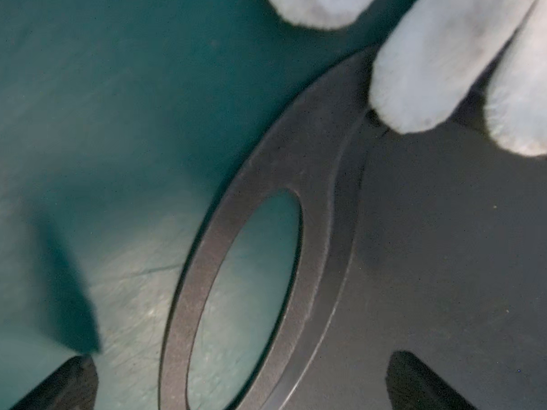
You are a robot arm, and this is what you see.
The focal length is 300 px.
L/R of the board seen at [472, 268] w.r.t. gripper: right
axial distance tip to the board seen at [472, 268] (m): 0.032
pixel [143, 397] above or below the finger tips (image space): below
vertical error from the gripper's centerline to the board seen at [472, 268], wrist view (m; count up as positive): +0.002
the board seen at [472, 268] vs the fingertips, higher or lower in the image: higher
